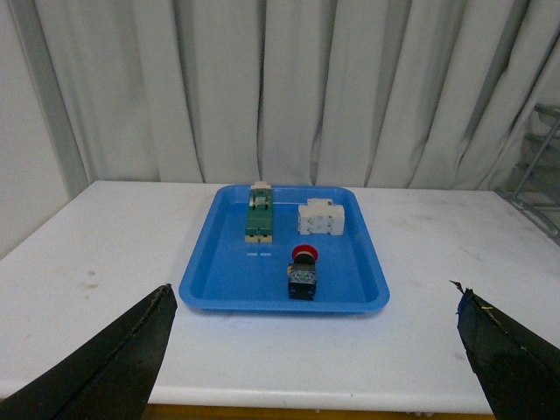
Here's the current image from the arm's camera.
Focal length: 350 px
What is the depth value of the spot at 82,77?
0.641 m
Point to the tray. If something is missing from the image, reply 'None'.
197,290
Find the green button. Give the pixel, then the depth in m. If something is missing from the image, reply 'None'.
None
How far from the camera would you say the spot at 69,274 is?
0.501 m
